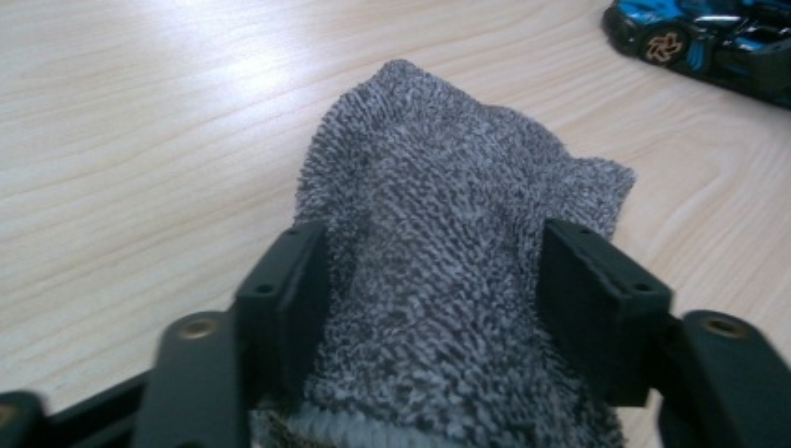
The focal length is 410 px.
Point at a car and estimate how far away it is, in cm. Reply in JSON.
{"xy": [717, 40], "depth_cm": 21.8}
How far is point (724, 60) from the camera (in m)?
0.222
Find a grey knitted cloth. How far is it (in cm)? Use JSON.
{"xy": [441, 176], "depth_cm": 8.8}
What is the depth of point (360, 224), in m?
0.093
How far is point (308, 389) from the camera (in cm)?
7.3
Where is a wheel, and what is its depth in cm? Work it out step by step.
Position in the image: (666, 42)
Endpoints: (664, 27), (664, 64)
Size in pixels = 64 - 27 = 37 px
Real size ≈ 2.0 cm
Distance = focal length · real size / size in pixels = 410 · 2.0 / 37 = 22.2 cm
